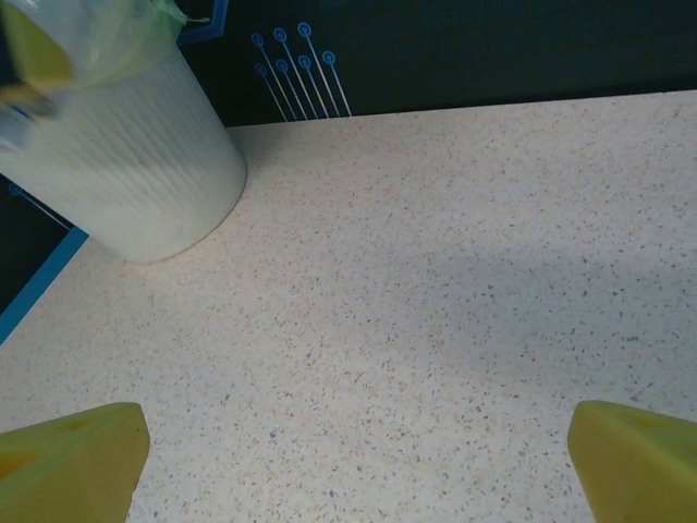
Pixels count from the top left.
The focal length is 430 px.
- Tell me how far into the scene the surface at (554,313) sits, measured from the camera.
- I'd say 0.33 metres.
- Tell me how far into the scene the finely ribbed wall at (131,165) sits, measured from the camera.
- I'd say 0.44 metres.
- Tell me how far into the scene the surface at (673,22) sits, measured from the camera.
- I'd say 0.39 metres.
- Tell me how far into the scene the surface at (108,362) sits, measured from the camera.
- I'd say 0.47 metres.
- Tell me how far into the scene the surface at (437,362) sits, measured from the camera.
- I'd say 0.34 metres.
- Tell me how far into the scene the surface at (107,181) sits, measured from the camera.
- I'd say 0.44 metres.
